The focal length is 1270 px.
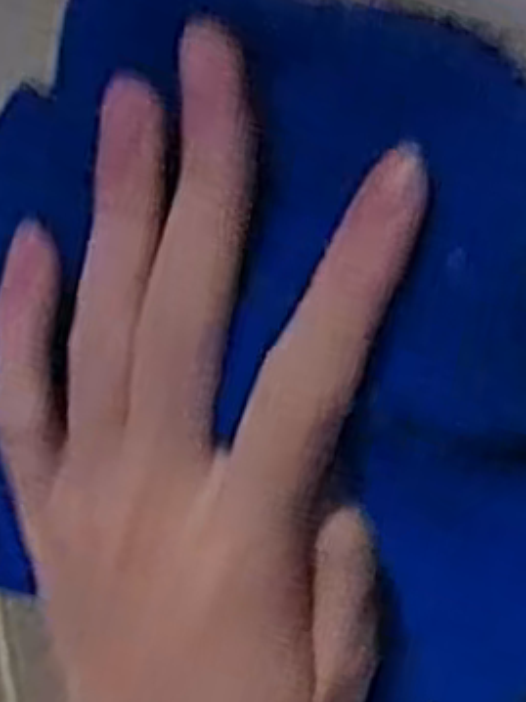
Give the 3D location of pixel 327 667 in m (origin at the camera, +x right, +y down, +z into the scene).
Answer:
(0.013, 0.068, 0.266)

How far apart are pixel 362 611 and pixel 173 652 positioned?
0.133 feet

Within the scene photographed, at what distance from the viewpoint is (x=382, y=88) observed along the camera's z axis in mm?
228

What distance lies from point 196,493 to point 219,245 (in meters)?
0.050

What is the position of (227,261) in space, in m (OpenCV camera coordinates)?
(-0.006, -0.017, 0.247)

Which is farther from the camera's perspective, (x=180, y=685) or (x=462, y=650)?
(x=180, y=685)

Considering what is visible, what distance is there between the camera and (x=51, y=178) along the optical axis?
266mm

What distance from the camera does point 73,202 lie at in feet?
0.863

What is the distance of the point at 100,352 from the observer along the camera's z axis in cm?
26.5

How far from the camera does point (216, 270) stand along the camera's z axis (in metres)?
0.248

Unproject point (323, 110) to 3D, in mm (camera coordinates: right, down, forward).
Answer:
(11, -42, 235)

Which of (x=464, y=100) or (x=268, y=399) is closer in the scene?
(x=464, y=100)

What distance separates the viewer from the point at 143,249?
0.831ft

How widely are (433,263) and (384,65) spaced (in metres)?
0.035

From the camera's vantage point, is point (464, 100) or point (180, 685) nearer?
point (464, 100)

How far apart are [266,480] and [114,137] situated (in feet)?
0.229

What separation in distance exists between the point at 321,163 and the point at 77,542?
102 mm

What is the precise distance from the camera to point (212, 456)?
0.842 ft

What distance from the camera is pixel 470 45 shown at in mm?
215

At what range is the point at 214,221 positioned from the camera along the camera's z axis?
0.246 meters

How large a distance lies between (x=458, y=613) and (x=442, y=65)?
0.330 feet
